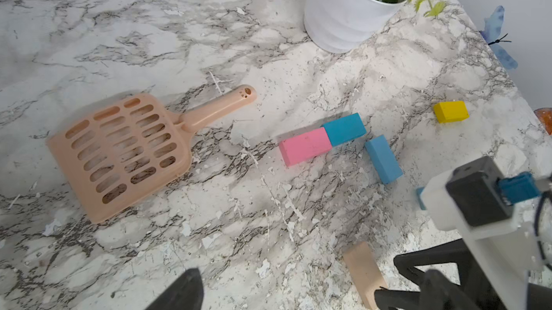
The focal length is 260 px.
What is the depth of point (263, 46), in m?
0.36
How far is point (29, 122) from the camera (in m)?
0.24
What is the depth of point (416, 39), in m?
0.50
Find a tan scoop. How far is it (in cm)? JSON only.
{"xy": [127, 151], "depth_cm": 23.7}
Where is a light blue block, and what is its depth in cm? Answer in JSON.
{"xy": [383, 159], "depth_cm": 35.0}
